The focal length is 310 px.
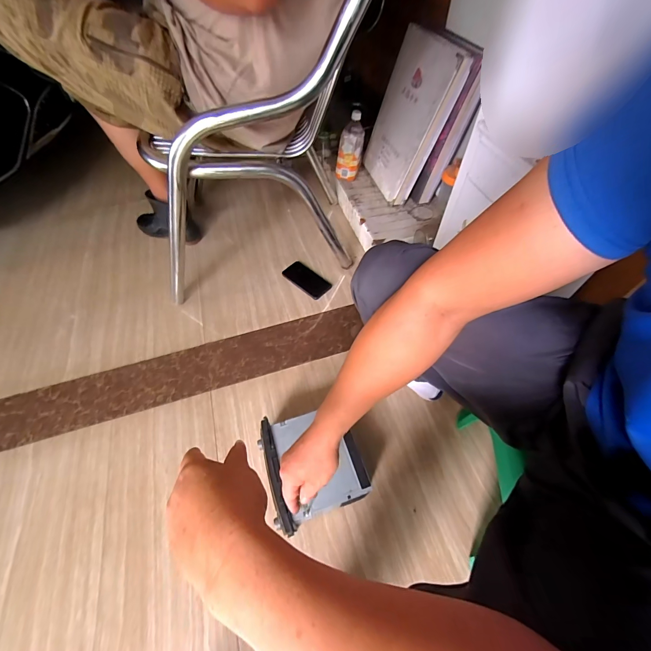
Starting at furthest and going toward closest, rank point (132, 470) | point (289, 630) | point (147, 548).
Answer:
point (132, 470) > point (147, 548) > point (289, 630)

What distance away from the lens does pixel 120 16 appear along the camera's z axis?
553 mm

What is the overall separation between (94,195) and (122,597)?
1385mm

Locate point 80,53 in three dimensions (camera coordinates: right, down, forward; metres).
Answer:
(-0.430, -0.477, 0.547)

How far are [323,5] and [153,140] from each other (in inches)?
18.59

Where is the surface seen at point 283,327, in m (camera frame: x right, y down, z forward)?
(-0.128, 0.007, 0.938)

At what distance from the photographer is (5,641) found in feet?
1.866

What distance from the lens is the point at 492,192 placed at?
2.196ft

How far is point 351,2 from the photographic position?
1.681ft

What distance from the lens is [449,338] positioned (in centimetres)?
35.2

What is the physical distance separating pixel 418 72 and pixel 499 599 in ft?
4.145

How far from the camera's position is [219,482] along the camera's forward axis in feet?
0.803

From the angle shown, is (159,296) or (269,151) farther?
(159,296)

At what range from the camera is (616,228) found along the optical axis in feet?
0.681

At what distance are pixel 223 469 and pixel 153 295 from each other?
908 mm

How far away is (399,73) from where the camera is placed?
106.2 cm

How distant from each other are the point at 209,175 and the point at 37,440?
30.43 inches

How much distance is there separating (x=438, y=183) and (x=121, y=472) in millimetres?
1267

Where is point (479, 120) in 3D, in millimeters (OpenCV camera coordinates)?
(297, -394, 601)

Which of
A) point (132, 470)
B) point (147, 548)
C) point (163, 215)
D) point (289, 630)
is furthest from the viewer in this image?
point (163, 215)

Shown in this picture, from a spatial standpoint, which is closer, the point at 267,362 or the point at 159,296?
the point at 267,362

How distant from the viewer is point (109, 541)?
0.653 meters

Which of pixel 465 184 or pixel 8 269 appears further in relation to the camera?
pixel 8 269
